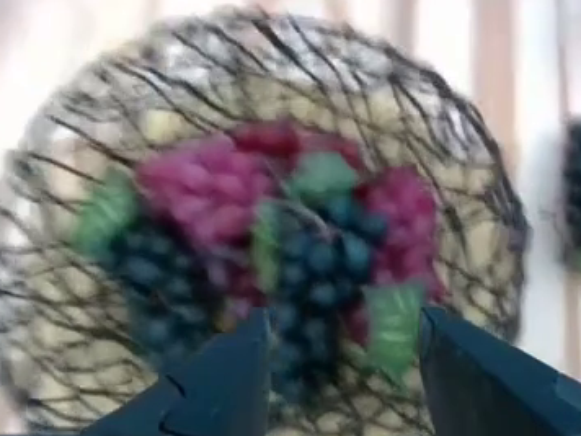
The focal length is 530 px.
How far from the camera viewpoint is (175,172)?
34.1 cm

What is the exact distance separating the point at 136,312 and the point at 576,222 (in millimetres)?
318

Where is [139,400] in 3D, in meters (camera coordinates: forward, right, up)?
(0.066, -0.019, -0.023)

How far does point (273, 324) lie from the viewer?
310mm

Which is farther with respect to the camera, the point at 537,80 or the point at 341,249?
the point at 537,80

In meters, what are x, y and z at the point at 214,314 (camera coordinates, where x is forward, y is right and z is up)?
(0.354, -0.051, -0.065)

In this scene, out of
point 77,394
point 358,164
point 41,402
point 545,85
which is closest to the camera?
point 41,402

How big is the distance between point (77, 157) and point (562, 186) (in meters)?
0.368

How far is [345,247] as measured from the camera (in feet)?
1.024

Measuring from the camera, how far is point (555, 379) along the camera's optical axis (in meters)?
0.071

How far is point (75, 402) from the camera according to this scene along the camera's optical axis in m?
0.315

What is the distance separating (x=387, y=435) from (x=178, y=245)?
0.575ft

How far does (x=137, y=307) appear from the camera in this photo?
1.135 ft

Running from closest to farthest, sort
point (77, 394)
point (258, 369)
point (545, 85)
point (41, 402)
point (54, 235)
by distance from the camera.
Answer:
1. point (258, 369)
2. point (41, 402)
3. point (77, 394)
4. point (54, 235)
5. point (545, 85)

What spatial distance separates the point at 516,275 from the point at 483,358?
22.4 centimetres

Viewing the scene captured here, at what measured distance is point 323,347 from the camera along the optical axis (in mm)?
317

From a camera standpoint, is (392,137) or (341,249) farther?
(392,137)

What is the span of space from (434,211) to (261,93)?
159mm

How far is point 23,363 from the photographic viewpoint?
29.7 centimetres

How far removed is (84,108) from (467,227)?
0.265m

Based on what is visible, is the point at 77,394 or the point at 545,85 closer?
the point at 77,394

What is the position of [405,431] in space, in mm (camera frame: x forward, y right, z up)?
(302, 67, -125)

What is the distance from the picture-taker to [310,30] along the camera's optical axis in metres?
0.364
